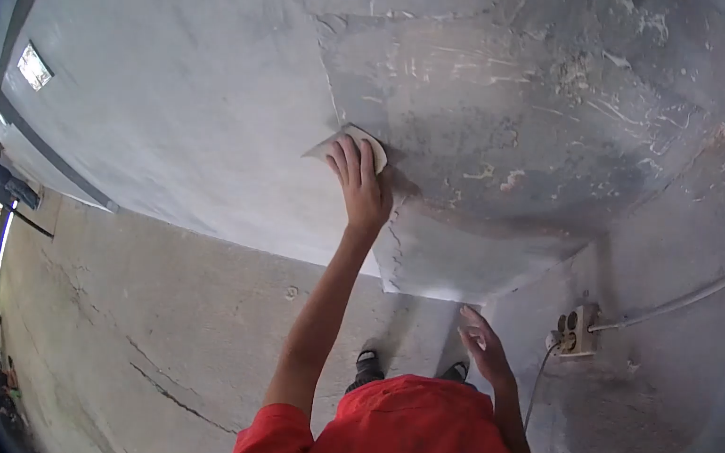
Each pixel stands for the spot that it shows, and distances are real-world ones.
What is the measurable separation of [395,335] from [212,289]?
3.667ft

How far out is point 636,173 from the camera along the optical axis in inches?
10.33

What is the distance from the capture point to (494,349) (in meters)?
0.434

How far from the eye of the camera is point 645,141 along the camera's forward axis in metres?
0.209

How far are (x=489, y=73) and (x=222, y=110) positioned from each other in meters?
0.480

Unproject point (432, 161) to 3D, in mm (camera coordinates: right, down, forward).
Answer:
(97, -90, 390)

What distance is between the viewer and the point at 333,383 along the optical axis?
4.301 ft

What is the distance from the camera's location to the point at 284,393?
0.322 meters

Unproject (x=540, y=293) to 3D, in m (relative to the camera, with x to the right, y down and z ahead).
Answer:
(0.507, 0.202, 0.703)

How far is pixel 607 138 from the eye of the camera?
238 millimetres

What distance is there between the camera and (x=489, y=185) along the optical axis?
40.4 centimetres

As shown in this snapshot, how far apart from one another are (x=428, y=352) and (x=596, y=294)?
100.9cm

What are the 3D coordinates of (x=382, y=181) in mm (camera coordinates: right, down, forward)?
(29, -67, 429)

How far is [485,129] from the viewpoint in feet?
0.994

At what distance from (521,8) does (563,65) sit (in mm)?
92

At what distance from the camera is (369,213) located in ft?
1.434

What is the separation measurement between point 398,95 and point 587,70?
0.203 meters

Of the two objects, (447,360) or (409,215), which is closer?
(409,215)

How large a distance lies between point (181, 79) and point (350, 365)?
137.1cm
